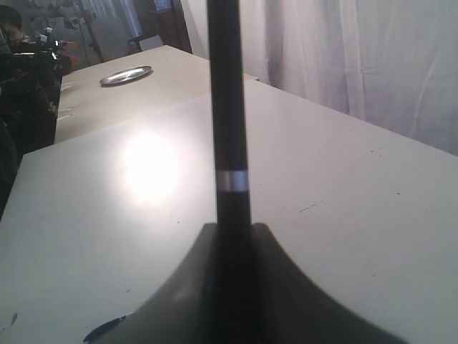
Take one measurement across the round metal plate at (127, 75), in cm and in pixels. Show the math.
True size ≈ 24.1 cm
Edges: (100, 83), (151, 69)
Size in the image = √((151 − 100)² + (83 − 69)²) = 53 px
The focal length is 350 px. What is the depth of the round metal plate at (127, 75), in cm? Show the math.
Depth = focal length × true size / size in the image = 350 × 24.1 / 53 = 159.2 cm
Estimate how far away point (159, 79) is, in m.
1.515
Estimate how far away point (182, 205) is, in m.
0.609
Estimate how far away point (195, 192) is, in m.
0.634
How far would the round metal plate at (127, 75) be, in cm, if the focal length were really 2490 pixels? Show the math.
Depth = focal length × true size / size in the image = 2490 × 24.1 / 53 = 1132.2 cm
